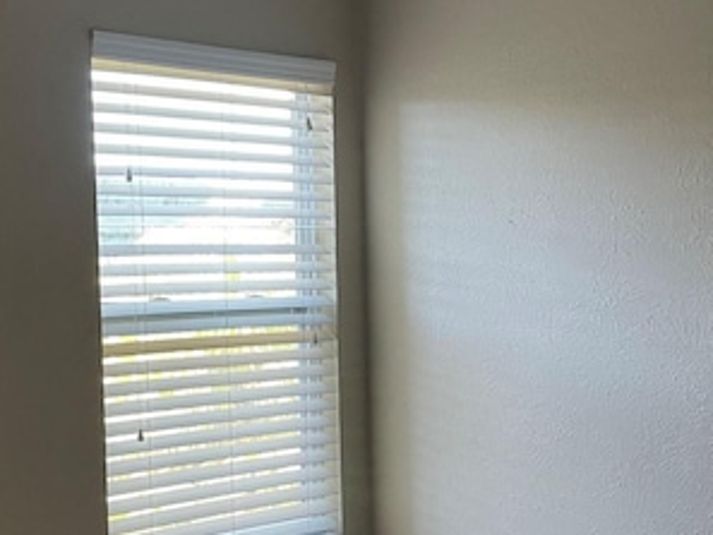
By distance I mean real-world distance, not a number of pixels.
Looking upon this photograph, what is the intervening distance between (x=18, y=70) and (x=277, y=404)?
132 centimetres

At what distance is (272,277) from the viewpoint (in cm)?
369

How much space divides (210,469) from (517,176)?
1.28 meters

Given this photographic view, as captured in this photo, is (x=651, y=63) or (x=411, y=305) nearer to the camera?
(x=651, y=63)

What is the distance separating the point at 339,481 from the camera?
3848 mm

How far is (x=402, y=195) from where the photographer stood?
3835 millimetres

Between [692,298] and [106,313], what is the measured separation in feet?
5.25

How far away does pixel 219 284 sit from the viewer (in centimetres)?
353

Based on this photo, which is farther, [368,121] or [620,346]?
[368,121]

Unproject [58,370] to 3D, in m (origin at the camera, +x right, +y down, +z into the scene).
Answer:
(-0.82, 0.28, 3.12)

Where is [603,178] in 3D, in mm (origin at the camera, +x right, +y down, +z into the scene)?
(685, -243, 3311)

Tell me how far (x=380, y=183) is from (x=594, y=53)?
870mm

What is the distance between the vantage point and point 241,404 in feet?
11.8

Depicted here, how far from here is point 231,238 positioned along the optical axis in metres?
3.56

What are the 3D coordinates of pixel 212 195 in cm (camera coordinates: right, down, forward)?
(-44, -22, 351)

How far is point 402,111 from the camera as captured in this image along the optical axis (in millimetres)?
3843

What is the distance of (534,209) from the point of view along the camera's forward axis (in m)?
3.47

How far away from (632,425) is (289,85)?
1.51 metres

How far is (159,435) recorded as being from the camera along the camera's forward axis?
3362 millimetres

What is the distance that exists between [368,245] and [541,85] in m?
0.83
